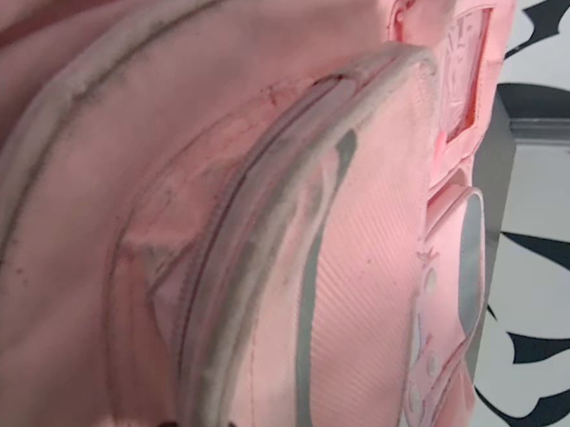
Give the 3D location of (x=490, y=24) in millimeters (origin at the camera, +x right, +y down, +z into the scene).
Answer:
(89, -81, 224)

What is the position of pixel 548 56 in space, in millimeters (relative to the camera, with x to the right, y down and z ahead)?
(294, -172, 590)

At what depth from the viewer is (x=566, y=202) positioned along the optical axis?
75.8 cm

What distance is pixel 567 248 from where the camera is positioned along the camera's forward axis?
0.749 metres

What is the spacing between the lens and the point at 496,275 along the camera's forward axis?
2.562 ft

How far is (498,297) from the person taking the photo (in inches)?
30.53

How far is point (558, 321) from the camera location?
737 millimetres

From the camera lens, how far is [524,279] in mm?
765

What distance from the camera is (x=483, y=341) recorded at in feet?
2.541

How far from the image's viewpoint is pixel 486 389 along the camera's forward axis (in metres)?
0.761

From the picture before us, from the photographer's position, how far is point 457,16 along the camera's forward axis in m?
0.191
